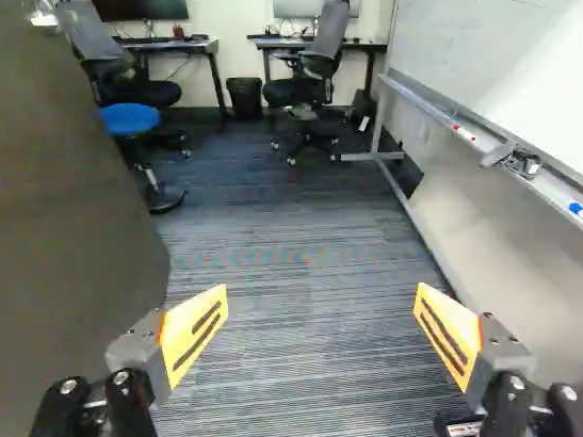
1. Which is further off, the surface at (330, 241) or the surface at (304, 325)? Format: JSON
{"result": "surface at (330, 241)"}
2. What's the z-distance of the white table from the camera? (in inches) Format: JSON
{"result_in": null}
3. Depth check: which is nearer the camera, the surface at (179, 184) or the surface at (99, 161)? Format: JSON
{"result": "surface at (99, 161)"}
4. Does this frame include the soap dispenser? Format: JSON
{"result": false}
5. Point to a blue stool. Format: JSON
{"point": [130, 118]}
